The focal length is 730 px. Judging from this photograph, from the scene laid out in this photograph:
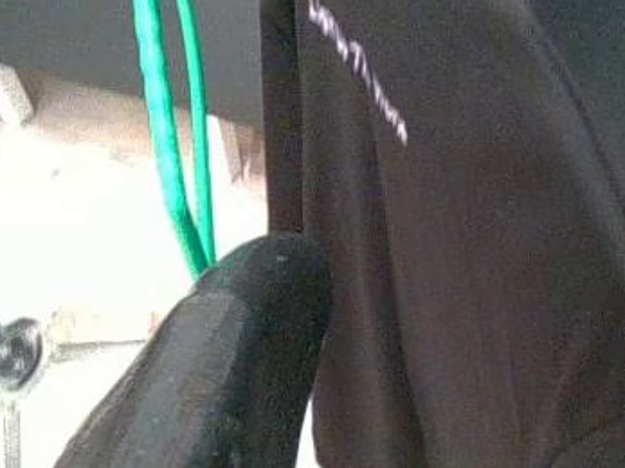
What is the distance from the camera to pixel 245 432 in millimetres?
64

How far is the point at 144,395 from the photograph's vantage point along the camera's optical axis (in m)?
0.065

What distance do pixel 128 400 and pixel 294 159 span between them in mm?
461

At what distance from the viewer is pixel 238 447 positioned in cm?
6.3

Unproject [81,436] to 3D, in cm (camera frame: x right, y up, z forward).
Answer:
(-2.0, -1.8, 6.7)

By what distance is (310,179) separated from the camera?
44.7 centimetres

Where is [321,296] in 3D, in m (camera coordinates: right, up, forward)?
(0.001, -0.009, 0.101)

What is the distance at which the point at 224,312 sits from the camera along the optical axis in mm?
74

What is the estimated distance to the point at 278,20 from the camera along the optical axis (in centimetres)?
46.2

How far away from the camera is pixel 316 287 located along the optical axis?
3.84 inches

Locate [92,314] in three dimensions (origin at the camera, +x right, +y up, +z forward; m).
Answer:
(-0.317, -0.120, 1.108)

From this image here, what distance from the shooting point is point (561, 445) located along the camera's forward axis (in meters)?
0.181

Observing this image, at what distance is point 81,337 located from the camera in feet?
3.555

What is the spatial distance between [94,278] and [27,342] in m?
0.437
